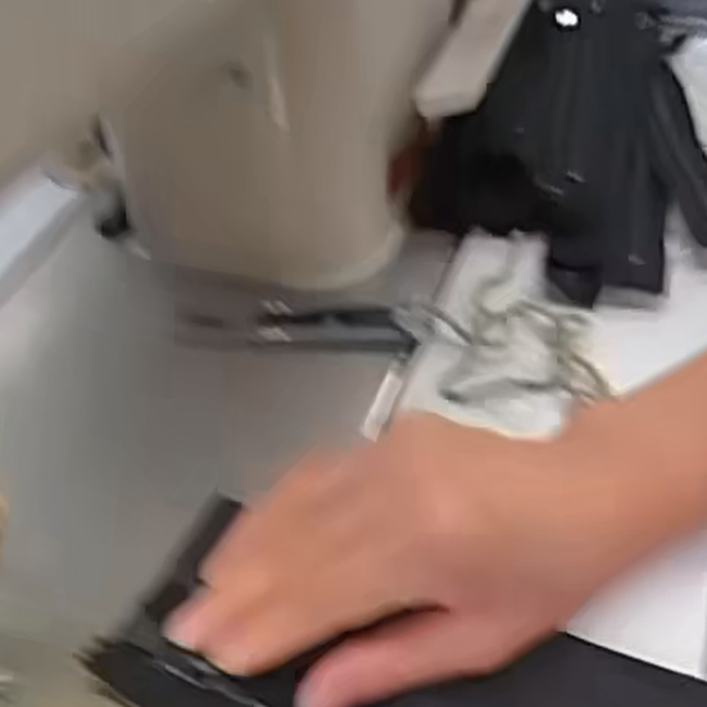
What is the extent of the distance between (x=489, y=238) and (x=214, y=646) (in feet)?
0.76

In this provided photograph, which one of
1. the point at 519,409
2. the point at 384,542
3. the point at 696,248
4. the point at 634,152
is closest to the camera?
the point at 384,542

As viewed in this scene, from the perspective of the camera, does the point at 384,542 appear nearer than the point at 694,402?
Yes

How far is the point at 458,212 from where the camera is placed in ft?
1.46

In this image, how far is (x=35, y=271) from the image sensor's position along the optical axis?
1.440 feet

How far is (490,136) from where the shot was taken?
1.428 feet

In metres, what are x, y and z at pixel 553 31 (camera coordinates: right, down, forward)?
(0.107, -0.171, 0.552)

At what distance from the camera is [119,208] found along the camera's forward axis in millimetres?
446

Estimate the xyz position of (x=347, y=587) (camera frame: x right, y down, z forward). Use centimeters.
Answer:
(-0.2, 6.4, 26.6)

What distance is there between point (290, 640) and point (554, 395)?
0.485ft

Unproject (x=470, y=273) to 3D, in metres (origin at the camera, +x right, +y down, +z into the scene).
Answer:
(0.049, -0.033, 0.422)

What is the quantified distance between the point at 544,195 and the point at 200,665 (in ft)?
0.85

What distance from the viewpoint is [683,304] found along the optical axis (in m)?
0.41

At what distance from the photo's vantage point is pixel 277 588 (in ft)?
0.92

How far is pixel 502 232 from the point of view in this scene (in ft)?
1.47

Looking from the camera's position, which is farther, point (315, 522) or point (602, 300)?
point (602, 300)

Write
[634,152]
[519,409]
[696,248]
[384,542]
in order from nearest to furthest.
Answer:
[384,542] → [519,409] → [696,248] → [634,152]

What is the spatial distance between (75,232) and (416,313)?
16.3 cm

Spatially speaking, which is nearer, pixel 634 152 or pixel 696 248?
pixel 696 248

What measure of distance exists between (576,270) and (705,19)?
229mm

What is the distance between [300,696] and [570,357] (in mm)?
173

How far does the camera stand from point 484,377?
376 millimetres

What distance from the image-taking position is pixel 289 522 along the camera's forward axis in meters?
0.28
